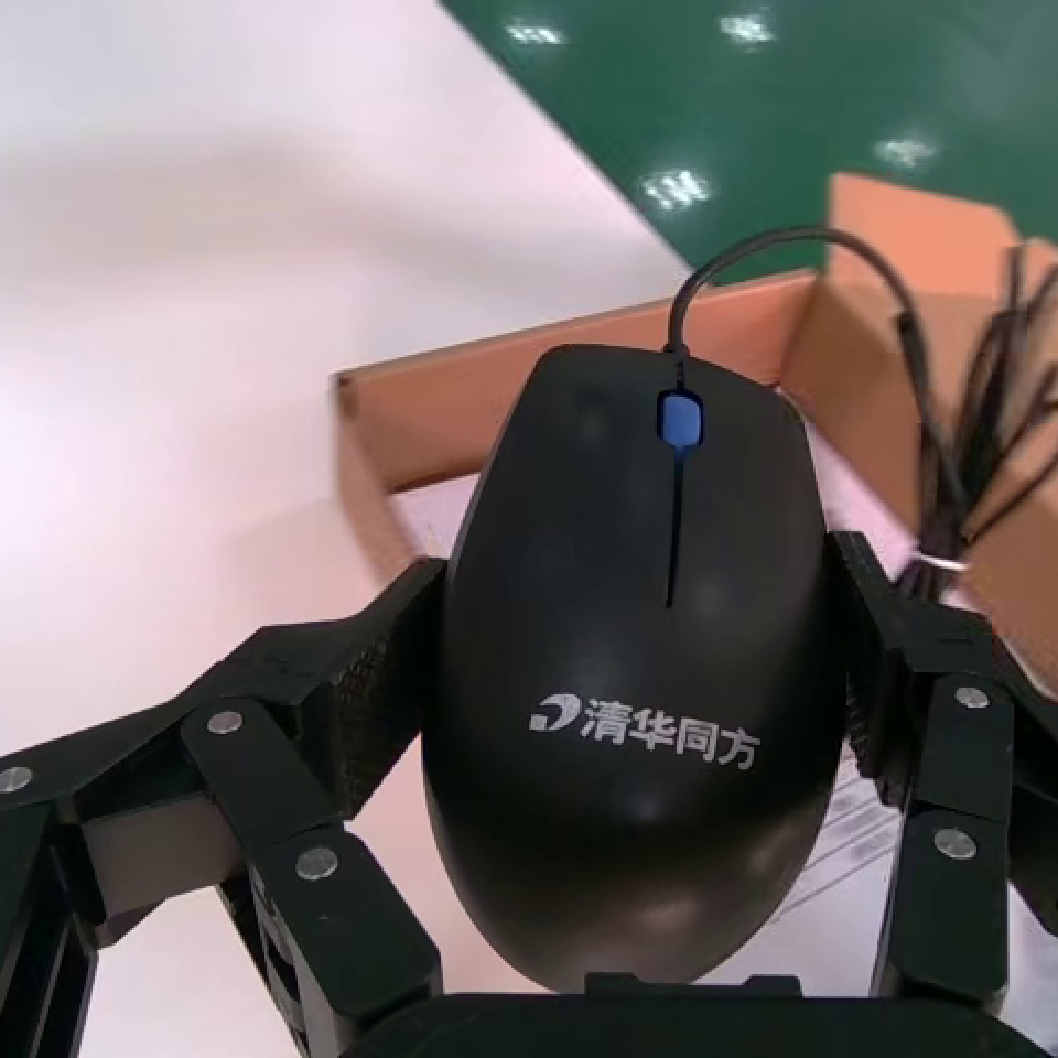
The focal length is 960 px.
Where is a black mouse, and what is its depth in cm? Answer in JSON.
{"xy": [635, 717], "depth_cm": 12.2}
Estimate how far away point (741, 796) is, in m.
0.122
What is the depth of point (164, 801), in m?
0.102
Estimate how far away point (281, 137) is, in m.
0.448
